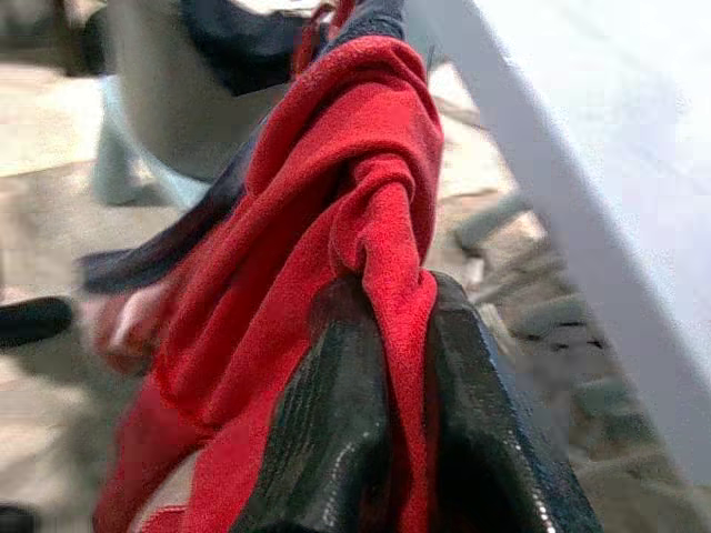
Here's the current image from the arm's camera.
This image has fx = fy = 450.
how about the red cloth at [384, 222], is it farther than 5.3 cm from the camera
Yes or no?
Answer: Yes.
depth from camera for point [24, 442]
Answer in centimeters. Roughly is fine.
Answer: 67 cm.
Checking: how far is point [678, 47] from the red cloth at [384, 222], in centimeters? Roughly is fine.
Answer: 46 cm.
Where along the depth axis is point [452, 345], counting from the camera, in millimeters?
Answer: 64 mm.
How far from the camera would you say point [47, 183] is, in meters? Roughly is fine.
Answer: 0.86 m.
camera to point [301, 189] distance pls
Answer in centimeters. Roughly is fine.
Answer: 10 cm.
